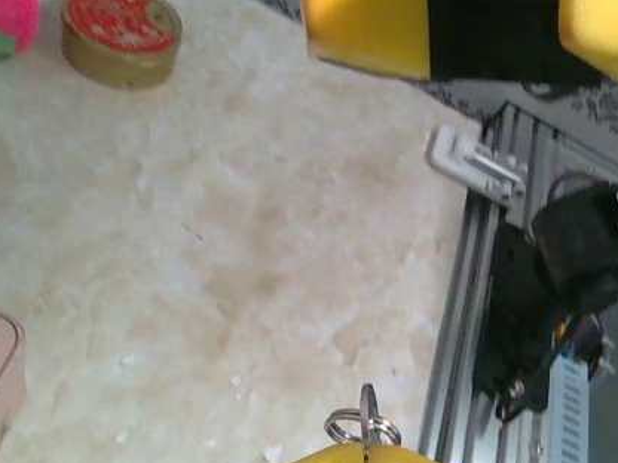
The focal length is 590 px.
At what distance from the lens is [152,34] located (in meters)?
0.529

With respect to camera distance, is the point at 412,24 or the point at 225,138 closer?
the point at 412,24

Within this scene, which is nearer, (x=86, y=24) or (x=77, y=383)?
(x=77, y=383)

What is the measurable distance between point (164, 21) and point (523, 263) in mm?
387

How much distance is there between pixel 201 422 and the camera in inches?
15.34

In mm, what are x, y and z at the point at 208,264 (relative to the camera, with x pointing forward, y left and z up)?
(461, 77, -26)

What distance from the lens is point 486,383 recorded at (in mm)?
473

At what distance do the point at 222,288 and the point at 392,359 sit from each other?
14.7cm

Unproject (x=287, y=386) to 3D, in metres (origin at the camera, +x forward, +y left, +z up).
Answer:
(0.423, 0.015, -0.113)

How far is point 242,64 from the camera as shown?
0.608 metres

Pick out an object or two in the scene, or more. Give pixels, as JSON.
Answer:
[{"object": "key", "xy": [366, 422]}]

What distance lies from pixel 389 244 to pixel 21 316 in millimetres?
300

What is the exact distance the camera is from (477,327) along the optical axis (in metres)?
0.512

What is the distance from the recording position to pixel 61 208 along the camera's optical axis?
0.448 m

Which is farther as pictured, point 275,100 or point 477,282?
point 275,100

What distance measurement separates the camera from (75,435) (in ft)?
1.188

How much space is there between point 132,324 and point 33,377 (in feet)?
0.228

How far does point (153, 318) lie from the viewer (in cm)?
42.2
